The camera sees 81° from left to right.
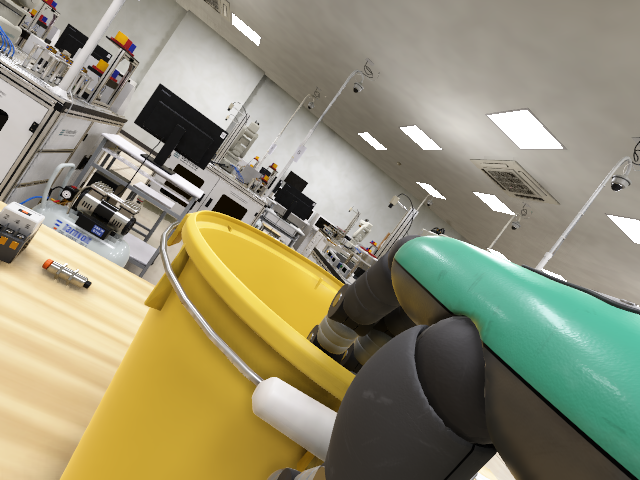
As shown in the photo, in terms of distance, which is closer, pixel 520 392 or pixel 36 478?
pixel 520 392

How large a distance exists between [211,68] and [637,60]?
7.881 metres

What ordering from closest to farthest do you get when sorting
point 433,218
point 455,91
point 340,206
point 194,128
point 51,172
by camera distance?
point 51,172
point 194,128
point 455,91
point 340,206
point 433,218

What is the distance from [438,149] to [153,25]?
669.5cm

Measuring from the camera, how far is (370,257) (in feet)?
9.047

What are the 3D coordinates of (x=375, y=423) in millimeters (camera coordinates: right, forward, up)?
(14, 95, -46)

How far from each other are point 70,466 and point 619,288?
25.714ft

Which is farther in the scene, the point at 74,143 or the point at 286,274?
the point at 74,143

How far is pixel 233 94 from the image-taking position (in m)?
8.494

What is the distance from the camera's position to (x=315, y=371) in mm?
178

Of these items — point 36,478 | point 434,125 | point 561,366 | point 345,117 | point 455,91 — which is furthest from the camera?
point 345,117

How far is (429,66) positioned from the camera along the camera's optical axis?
150.84 inches

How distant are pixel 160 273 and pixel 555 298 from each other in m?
3.209

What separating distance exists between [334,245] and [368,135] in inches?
191.15

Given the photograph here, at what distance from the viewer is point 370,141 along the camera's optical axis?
8010mm

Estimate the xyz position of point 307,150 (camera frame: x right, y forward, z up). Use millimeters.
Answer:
(-313, 9373, 2239)

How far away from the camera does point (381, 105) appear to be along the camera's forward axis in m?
5.697

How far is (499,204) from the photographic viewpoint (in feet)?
20.556

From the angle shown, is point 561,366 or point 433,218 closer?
point 561,366

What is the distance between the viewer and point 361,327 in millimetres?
198

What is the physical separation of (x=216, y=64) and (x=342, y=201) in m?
4.362

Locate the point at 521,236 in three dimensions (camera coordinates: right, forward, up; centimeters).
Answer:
(383.0, 712.2, 6.7)

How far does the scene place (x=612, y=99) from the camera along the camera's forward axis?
8.733 ft
